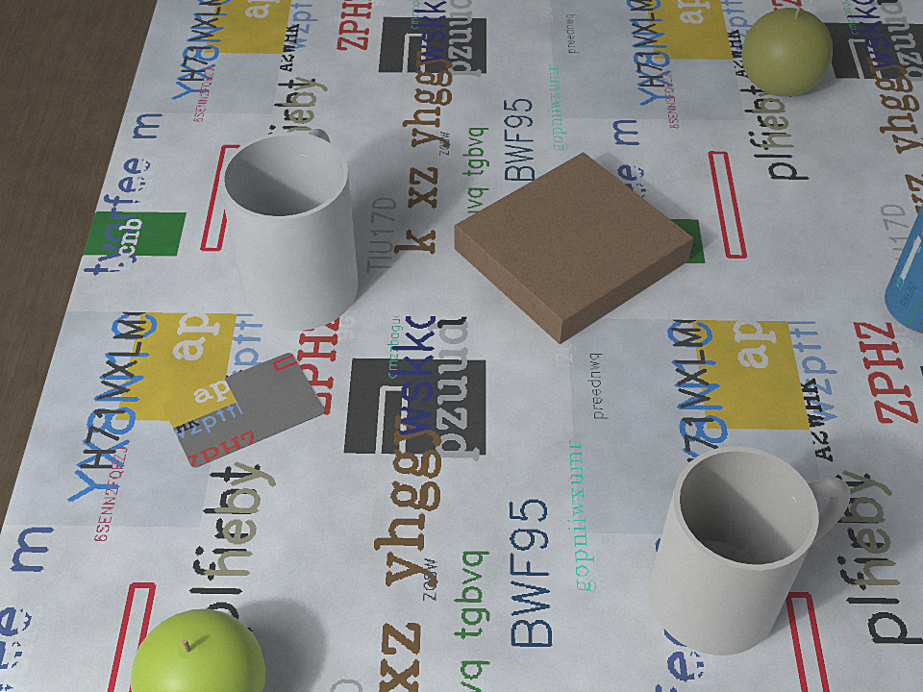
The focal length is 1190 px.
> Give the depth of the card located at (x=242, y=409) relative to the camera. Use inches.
Approx. 28.5 in
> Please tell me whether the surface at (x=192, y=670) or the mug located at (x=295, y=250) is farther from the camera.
The mug located at (x=295, y=250)
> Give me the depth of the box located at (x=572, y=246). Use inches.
Approx. 30.7 in
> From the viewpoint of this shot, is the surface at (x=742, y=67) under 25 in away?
No
